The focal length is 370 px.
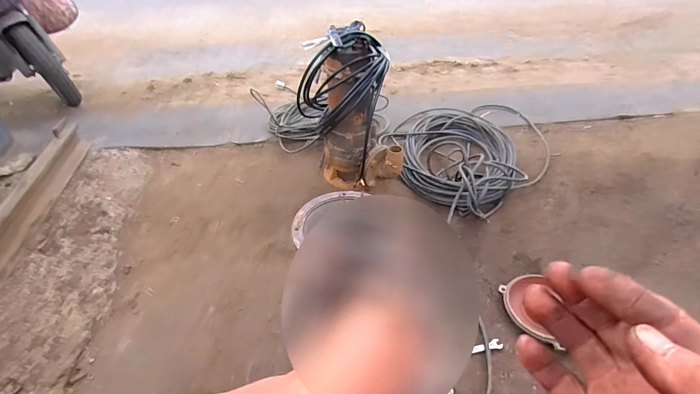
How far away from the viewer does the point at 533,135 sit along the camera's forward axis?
145.4 centimetres

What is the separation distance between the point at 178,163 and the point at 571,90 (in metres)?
1.775

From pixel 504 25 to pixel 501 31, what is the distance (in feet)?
0.386

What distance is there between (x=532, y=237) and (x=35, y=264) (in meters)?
1.322

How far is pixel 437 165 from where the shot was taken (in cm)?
128.9

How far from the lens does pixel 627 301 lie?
7.44 inches

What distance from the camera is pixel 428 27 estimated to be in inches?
95.50

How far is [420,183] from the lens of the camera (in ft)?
3.971

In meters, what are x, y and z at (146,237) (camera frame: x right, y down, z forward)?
(-0.603, 0.121, 1.092)

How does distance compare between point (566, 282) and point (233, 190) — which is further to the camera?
point (233, 190)

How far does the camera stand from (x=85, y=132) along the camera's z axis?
4.711 feet

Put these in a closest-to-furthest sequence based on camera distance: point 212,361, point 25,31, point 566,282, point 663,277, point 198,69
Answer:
point 566,282 → point 212,361 → point 663,277 → point 25,31 → point 198,69

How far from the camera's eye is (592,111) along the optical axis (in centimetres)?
167.4

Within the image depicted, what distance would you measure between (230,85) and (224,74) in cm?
12.6

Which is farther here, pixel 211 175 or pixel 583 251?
pixel 211 175

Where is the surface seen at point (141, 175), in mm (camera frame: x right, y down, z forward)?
(-713, -74, 1264)

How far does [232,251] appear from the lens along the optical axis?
1073 mm

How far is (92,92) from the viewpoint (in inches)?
68.65

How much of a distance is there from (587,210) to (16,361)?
1514 mm

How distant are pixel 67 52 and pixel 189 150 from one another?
4.678 ft

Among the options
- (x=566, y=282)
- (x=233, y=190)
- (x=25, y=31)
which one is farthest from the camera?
(x=25, y=31)

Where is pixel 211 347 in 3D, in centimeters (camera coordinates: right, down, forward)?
(-32.0, 34.8, 85.4)

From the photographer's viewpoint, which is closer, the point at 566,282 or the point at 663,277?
the point at 566,282
